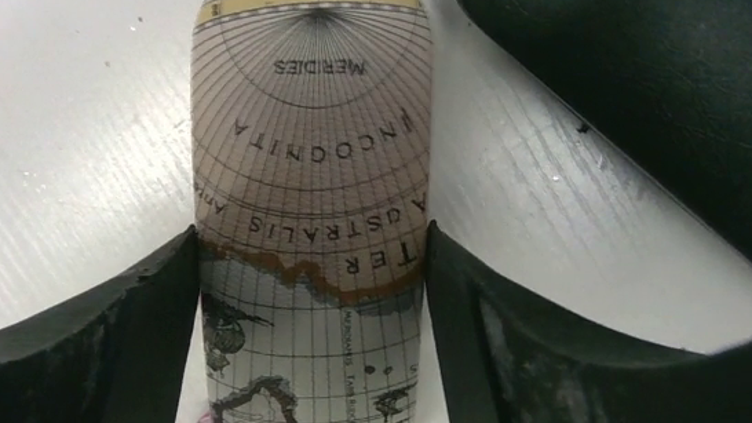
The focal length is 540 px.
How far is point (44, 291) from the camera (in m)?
0.188
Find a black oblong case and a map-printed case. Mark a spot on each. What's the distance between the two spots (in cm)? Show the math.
Black oblong case: at (632, 21), depth ~ 11.4 cm
Map-printed case: at (310, 159), depth ~ 12.8 cm
Difference across the image ~ 7.5 cm
Depth difference = 12.8 - 11.4 = 1.4 cm
Distance = sqrt(difference across the image**2 + depth difference**2) = sqrt(7.5**2 + 1.4**2) = 7.6 cm
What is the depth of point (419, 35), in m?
0.131
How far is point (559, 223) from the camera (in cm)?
15.9
